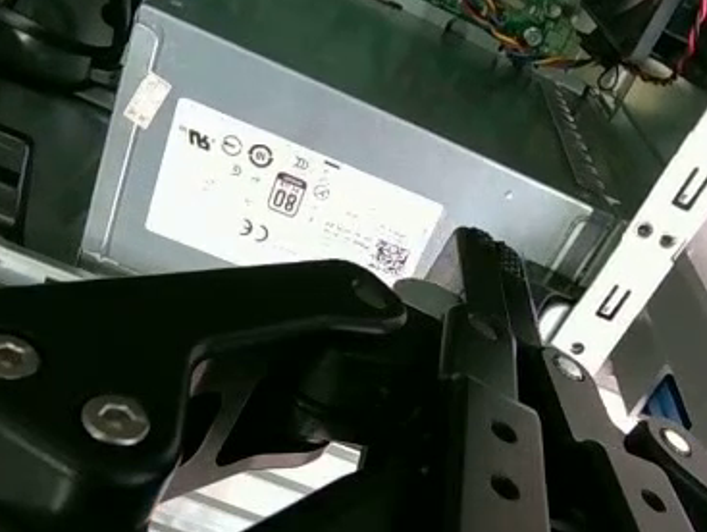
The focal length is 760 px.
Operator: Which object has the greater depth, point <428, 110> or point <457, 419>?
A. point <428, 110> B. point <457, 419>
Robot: A. point <428, 110>
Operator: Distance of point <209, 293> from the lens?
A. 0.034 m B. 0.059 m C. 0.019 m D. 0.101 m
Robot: D. 0.101 m
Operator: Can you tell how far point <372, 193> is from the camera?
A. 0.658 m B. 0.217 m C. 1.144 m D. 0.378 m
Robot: B. 0.217 m
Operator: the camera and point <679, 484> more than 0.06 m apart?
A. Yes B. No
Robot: A. Yes
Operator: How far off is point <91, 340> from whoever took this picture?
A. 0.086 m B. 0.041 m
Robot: A. 0.086 m
